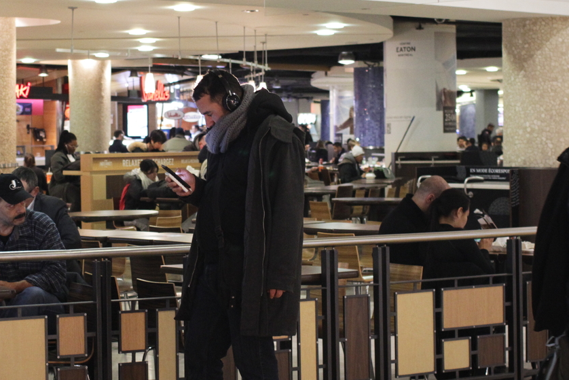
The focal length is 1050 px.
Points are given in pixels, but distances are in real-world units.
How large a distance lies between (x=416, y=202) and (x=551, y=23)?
886 centimetres

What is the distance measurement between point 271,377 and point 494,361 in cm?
165

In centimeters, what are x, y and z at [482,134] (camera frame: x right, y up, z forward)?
(529, 150, 2860)

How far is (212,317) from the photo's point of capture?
4.19 m

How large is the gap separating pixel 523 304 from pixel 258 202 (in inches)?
81.3

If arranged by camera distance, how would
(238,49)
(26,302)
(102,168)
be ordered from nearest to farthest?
(26,302)
(102,168)
(238,49)

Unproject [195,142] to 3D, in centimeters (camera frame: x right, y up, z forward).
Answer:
(-158, 84, 1857)

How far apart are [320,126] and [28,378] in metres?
39.6

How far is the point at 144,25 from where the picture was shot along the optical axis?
15660mm

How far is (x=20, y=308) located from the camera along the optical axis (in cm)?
470

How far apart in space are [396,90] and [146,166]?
694cm

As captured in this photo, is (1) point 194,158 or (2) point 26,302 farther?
(1) point 194,158

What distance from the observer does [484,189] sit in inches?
559

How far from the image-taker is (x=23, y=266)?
5.09m

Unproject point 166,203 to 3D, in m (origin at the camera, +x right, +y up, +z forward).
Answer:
(-1.35, -0.16, 11.98)

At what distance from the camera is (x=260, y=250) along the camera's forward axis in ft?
12.9

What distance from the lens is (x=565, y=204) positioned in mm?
3761

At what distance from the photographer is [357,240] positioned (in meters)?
4.67

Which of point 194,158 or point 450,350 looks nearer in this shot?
point 450,350

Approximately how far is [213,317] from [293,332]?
0.35 m

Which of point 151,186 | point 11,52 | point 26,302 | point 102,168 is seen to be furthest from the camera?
point 102,168

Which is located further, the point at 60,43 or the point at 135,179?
the point at 60,43

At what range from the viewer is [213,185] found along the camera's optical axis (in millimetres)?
4109
